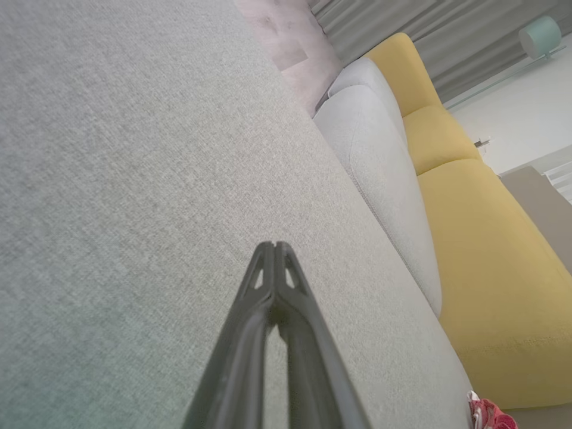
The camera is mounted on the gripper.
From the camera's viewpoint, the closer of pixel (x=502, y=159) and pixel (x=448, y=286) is pixel (x=448, y=286).
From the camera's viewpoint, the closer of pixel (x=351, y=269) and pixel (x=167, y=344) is pixel (x=167, y=344).
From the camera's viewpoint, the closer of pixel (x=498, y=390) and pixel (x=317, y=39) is pixel (x=498, y=390).
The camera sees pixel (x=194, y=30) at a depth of 240 mm.
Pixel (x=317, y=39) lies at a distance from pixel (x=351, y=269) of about 3072 mm.
